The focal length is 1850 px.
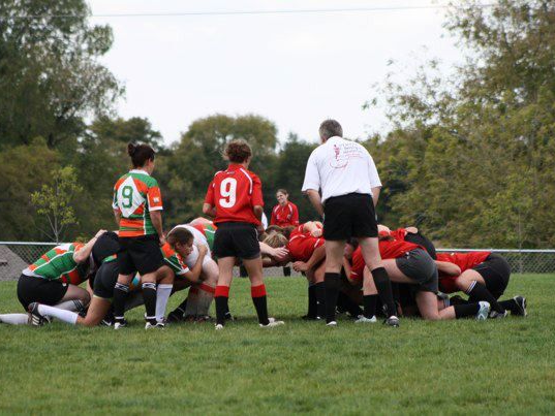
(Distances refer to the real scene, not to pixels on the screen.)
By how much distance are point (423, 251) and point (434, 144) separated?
50447mm

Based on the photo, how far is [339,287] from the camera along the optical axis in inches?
732

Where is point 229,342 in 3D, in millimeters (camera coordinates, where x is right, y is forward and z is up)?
(-397, 15476, -1123)

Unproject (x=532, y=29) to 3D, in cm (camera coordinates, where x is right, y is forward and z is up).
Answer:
(1024, 7433, 717)

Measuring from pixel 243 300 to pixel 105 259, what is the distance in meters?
7.36

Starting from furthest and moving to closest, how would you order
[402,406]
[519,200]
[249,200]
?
[519,200] > [249,200] > [402,406]

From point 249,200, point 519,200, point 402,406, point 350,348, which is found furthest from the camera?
point 519,200

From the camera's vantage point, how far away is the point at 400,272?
18.1 m

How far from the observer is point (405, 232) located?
1947 cm

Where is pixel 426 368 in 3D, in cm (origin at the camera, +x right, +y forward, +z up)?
(101, 1262, -109)

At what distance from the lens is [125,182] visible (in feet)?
57.7

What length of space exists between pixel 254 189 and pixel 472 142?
1949 inches

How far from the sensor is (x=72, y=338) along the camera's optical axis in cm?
1625

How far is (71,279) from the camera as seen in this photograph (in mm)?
19027

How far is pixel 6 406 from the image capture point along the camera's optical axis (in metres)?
10.6

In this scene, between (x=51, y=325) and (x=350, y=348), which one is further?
(x=51, y=325)

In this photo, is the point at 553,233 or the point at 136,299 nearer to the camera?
the point at 136,299

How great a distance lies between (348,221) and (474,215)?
47.5 metres

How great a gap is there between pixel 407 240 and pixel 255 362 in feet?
20.4

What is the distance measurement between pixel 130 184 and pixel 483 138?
4881cm

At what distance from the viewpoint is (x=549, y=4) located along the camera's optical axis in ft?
242

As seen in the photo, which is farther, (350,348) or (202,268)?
(202,268)

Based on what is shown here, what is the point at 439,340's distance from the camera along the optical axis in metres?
15.2
